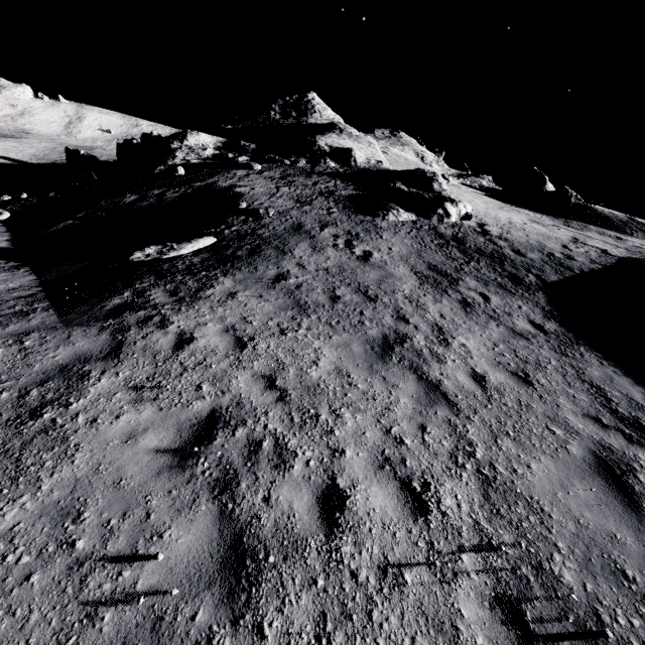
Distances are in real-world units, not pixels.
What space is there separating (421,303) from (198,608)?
26.7ft

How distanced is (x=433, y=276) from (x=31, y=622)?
11610 mm

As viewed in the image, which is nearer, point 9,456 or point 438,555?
point 438,555

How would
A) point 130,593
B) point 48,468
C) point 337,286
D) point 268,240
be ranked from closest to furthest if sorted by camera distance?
point 130,593 < point 48,468 < point 337,286 < point 268,240

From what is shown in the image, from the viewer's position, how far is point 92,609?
2.71m

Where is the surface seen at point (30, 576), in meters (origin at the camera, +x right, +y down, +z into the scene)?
(-2.59, 2.25, 2.86)

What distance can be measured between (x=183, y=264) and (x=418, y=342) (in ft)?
24.2

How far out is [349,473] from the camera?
4.16m

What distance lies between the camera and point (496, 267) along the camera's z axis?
1328 cm

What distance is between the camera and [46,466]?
3744mm

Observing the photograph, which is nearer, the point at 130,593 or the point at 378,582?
the point at 130,593

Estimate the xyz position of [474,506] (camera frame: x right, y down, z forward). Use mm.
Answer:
(1898, 2301, 4035)

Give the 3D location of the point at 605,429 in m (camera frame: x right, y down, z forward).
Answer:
(4.85, 1.84, 5.53)

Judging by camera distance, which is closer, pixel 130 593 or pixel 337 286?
pixel 130 593

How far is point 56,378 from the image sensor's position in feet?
16.3

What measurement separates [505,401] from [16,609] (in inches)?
267

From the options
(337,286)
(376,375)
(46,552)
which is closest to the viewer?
(46,552)

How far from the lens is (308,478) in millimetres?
4016

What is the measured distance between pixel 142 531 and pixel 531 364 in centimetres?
772

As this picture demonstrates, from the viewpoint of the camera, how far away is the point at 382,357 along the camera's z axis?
6668mm

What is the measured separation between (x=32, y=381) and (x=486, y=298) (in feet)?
36.8

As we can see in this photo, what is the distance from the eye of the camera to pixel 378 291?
9.61 meters

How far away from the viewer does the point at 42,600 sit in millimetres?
2730
